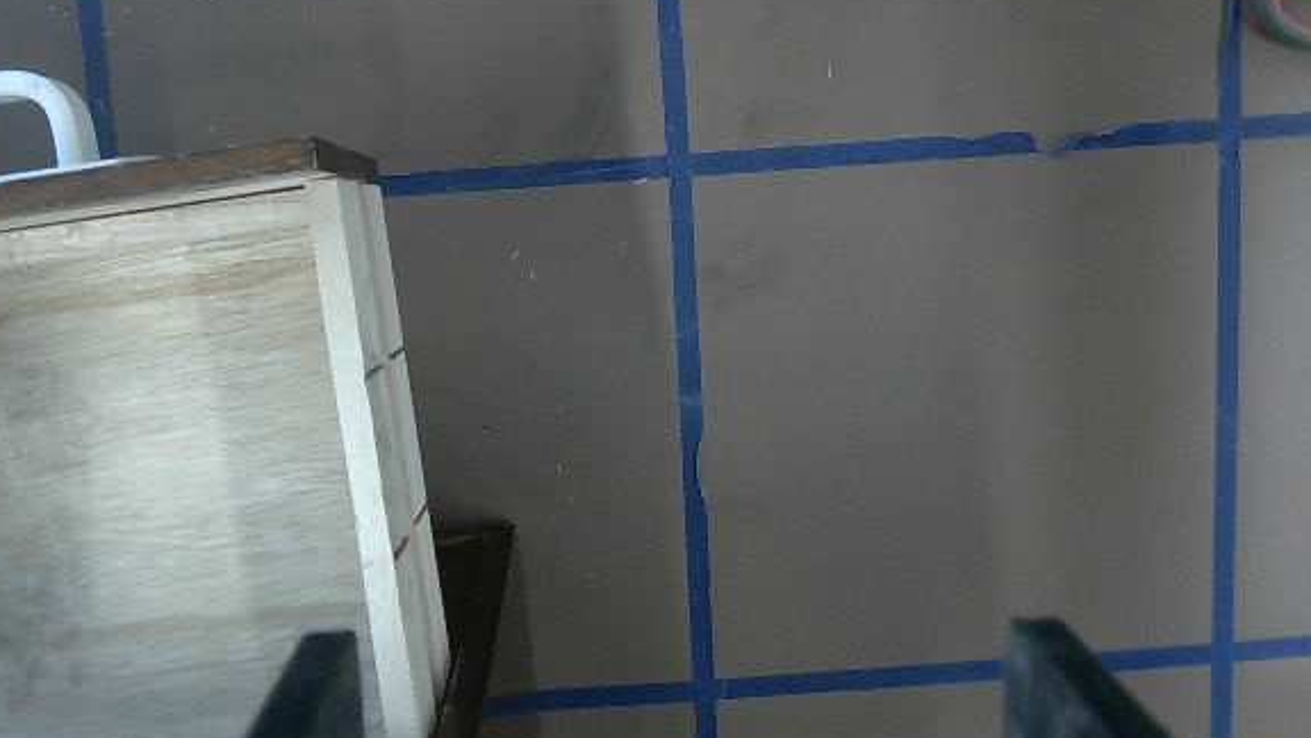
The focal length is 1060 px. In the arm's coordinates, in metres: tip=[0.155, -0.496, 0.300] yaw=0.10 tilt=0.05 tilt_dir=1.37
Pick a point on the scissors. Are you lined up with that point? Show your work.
Scissors: at (1287, 33)
Going straight down, the gripper lands at: (620, 356)
Error right in the picture ≈ 0.280 m
Error up in the picture ≈ 0.131 m
Picture right, in the arm's axes = (cos(yaw), sin(yaw)) = (cos(0.10), sin(0.10)) = (0.995, 0.100)
Picture up, in the arm's axes = (-sin(yaw), cos(yaw)) = (-0.100, 0.995)
Move = error right × picture right + error up × picture up = 0.280 × (0.995, 0.100) + 0.131 × (-0.100, 0.995) = (0.266, 0.158) m
New position = tip + move = (0.155, -0.496) + (0.266, 0.158) = (0.421, -0.338) m
Distance to move = √(0.266² + 0.158²) = 0.309 m
Lined up (within 0.02 m)? 0.309 ≥ 0.02, so no
